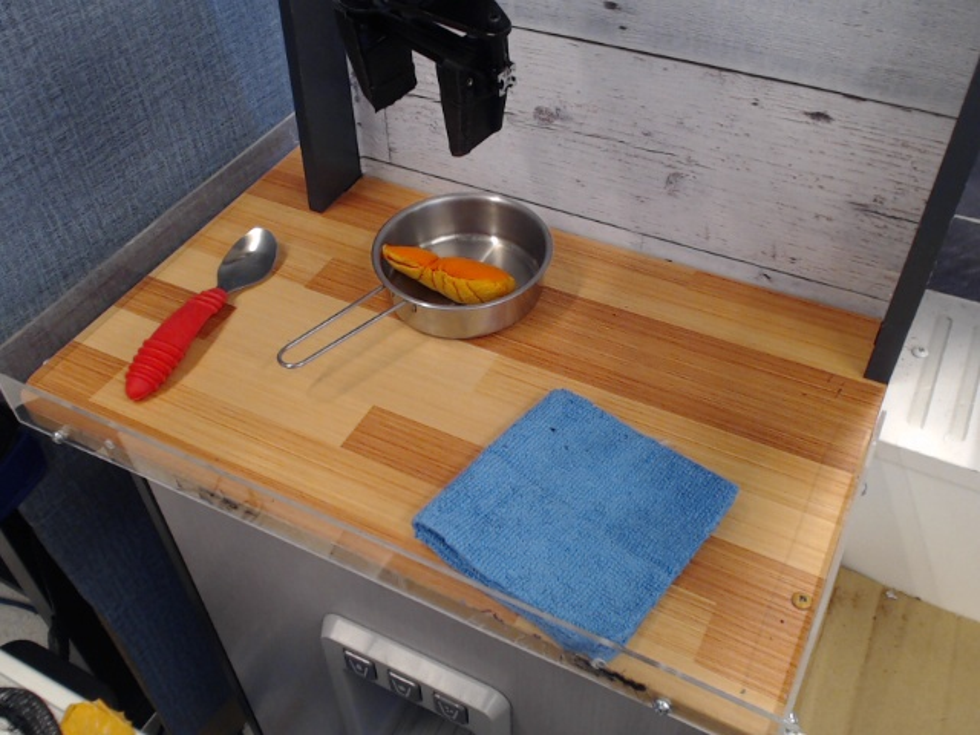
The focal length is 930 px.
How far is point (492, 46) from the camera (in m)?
0.357
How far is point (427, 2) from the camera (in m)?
0.365
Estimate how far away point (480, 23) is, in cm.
35.3
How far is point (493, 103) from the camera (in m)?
0.401
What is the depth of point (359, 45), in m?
0.404
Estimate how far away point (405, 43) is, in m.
0.395
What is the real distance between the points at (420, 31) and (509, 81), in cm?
4.7
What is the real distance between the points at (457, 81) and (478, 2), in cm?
3.1
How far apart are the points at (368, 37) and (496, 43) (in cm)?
7.7
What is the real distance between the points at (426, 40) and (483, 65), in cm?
3.1
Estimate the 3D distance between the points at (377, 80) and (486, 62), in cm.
7.5
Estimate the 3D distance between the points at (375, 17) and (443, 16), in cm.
5.2
